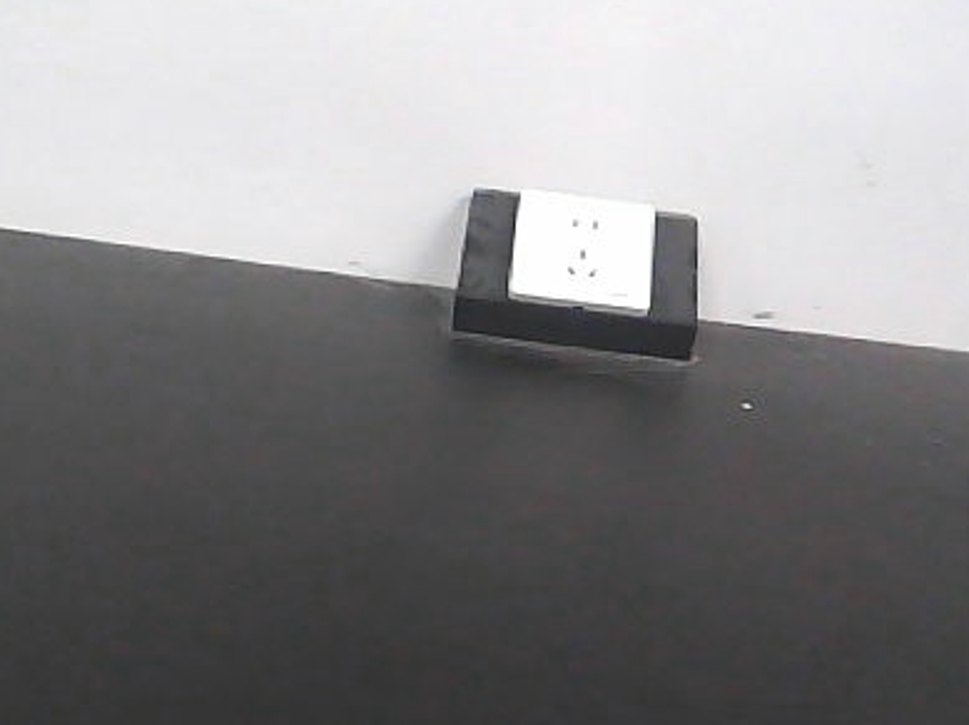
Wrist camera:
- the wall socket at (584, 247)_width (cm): 9
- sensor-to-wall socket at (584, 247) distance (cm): 77
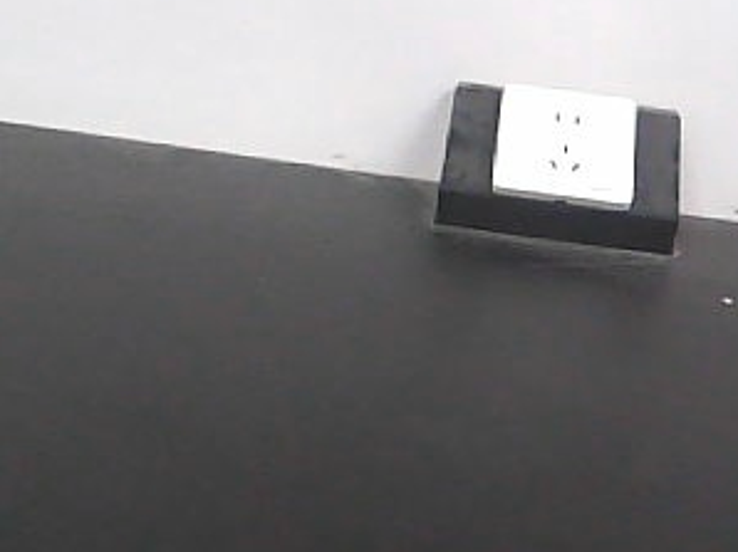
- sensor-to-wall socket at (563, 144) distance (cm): 77
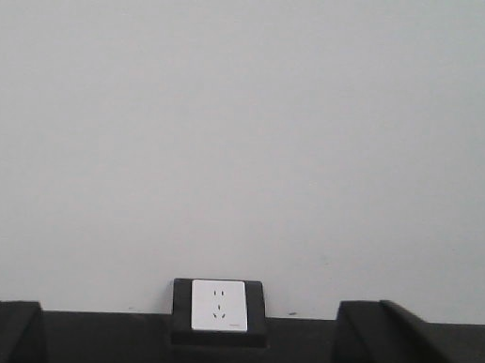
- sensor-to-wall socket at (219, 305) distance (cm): 74
